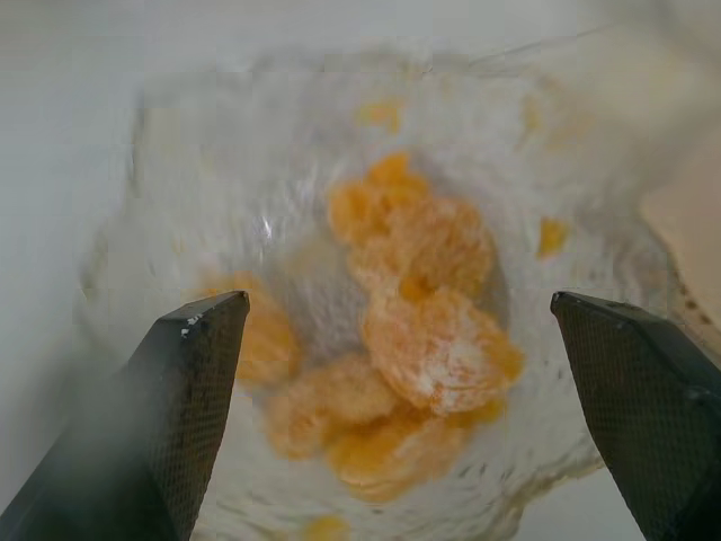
Prompt: How much extra depth does point (x=302, y=264) have over point (x=247, y=408)?
Response: 2.8 centimetres.

Prompt: How much extra depth does point (x=456, y=115) have over point (x=621, y=484)?
Response: 16.3 centimetres.

Prompt: How much extra depth does point (x=401, y=205) have over point (x=671, y=343)?
Response: 12.7 centimetres.

Prompt: Camera distance of point (x=678, y=369)?
Response: 6.2 centimetres.

Prompt: Give an estimate of the distance between point (x=678, y=369) and point (x=621, y=484).
Response: 2.5 centimetres.

Prompt: Estimate the real-world distance between point (x=302, y=264) and point (x=401, y=205).
Response: 5.2 centimetres.

